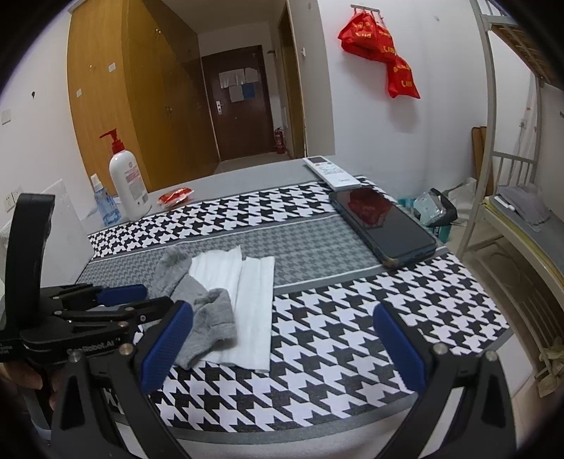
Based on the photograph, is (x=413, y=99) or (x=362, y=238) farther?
(x=413, y=99)

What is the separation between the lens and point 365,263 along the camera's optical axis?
0.679ft

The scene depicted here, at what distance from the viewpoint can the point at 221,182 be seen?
0.457 meters

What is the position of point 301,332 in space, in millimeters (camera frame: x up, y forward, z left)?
(-71, 157, -15)

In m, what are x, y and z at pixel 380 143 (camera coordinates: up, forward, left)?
(0.626, 1.201, -0.637)

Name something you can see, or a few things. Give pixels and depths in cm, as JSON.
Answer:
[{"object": "houndstooth mat", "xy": [335, 317], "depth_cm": 16.3}, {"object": "white remote", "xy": [331, 171], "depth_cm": 37.0}, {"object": "dark phone", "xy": [384, 226], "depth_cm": 23.3}]

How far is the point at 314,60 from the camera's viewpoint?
1063mm

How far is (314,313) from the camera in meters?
0.169

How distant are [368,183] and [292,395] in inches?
13.72

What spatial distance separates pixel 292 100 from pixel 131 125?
1.926 metres

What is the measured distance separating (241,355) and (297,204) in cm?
23.7

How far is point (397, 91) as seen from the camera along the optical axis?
93.5cm

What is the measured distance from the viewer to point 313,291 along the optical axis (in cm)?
18.9

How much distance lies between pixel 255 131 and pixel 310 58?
246.6 cm

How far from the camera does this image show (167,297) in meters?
0.171

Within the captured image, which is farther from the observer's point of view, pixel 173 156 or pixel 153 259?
pixel 173 156

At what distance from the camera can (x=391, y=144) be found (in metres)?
1.204

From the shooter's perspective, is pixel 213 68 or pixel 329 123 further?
pixel 213 68
